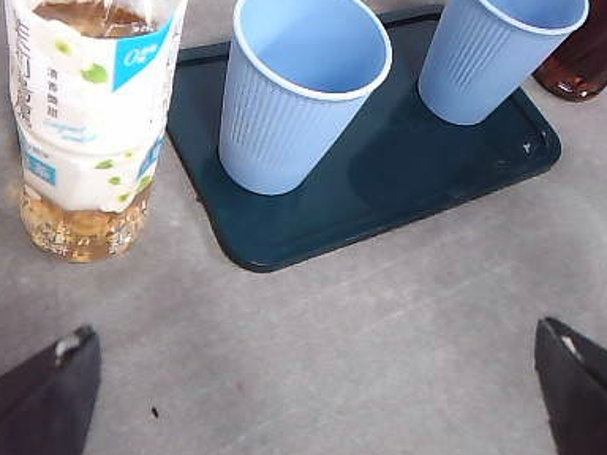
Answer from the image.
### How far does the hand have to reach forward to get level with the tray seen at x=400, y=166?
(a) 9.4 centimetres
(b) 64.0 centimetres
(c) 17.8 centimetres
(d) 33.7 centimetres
(d) 33.7 centimetres

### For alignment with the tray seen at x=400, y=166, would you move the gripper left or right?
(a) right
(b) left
(a) right

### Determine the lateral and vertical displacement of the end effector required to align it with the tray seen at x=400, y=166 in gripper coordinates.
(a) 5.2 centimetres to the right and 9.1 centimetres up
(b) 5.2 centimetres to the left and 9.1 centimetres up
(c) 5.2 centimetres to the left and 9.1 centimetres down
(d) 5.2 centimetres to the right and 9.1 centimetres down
(d) 5.2 centimetres to the right and 9.1 centimetres down

